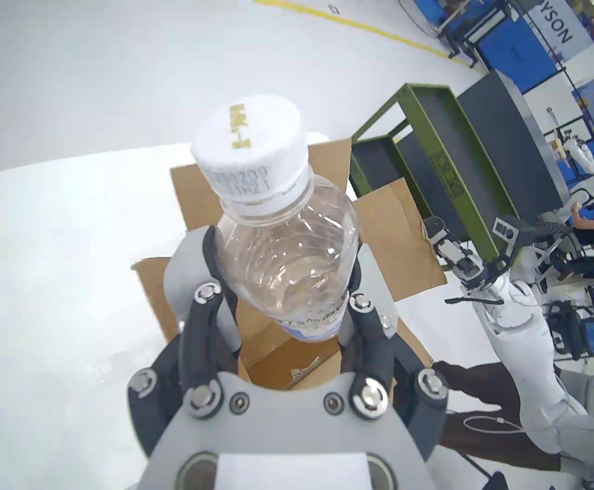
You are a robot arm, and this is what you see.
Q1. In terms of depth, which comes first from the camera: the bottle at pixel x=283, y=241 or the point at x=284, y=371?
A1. bottle at pixel x=283, y=241

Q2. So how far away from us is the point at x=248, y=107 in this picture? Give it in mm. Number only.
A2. 76

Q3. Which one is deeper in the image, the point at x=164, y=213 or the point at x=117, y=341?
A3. point at x=164, y=213

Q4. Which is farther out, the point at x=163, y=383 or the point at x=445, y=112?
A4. point at x=445, y=112

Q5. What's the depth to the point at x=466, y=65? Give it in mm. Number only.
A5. 3768

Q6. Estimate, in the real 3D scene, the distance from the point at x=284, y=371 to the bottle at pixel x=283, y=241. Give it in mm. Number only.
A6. 341

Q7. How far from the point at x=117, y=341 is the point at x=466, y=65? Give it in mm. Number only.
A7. 6097

